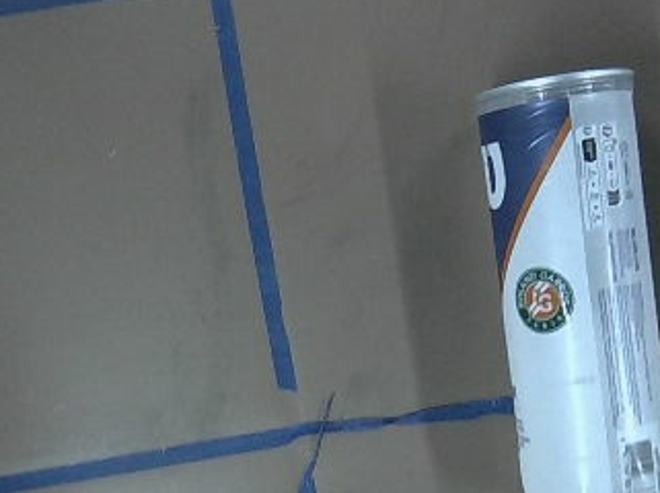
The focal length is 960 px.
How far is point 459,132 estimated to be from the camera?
49.9 cm

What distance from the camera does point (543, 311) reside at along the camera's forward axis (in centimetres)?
43.4

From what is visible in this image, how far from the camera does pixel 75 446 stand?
1.657 ft

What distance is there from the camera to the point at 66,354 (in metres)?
0.50

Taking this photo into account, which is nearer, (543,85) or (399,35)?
(543,85)

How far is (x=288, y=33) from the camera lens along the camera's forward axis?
0.50 m

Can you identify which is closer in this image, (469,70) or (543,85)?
(543,85)

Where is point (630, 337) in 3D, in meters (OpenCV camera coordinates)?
(0.137, 0.042, 0.429)

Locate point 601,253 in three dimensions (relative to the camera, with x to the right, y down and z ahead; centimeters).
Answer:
(12.2, 0.3, 42.6)

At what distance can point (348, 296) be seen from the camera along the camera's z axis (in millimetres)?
502

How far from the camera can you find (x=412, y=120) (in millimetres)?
500

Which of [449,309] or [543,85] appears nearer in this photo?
[543,85]

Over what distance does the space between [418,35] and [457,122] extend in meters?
0.05

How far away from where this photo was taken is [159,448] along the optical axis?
19.87 inches

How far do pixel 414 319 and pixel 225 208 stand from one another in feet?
0.37

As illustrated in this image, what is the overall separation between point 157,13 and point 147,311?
0.15 meters

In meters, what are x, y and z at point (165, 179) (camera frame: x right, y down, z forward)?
(-0.084, -0.034, 0.502)

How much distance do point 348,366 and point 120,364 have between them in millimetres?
119

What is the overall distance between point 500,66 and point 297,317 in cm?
16.7

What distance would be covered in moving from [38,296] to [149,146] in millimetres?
97

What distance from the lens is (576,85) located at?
0.42 metres
